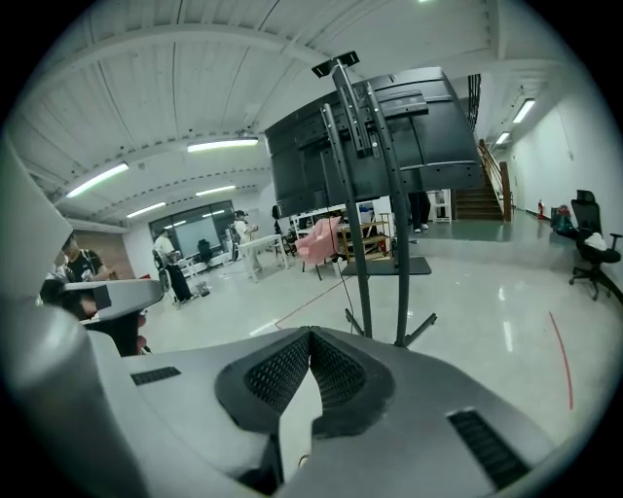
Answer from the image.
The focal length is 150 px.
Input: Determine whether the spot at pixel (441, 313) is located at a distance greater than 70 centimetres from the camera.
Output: Yes
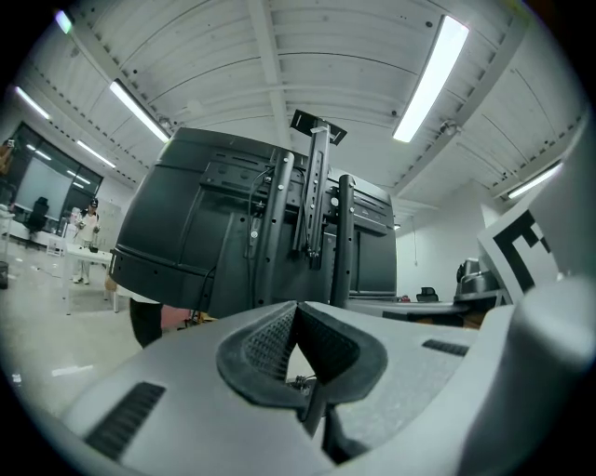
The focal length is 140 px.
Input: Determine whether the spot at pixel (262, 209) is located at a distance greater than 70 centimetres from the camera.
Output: No
